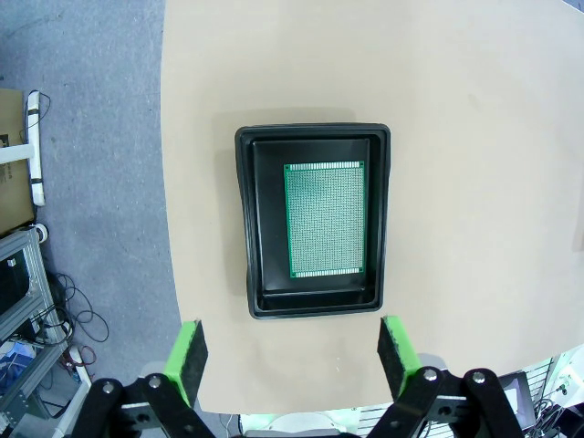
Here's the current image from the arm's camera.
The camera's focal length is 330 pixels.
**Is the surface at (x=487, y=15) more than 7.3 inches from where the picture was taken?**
Yes

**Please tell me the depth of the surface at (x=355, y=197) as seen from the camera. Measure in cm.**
32.4 centimeters

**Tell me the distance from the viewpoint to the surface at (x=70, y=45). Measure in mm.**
966 millimeters

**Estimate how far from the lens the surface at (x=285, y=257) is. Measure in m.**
0.339 meters

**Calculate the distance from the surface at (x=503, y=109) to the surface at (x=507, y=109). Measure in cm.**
0.8 centimeters

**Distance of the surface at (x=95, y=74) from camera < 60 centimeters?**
No

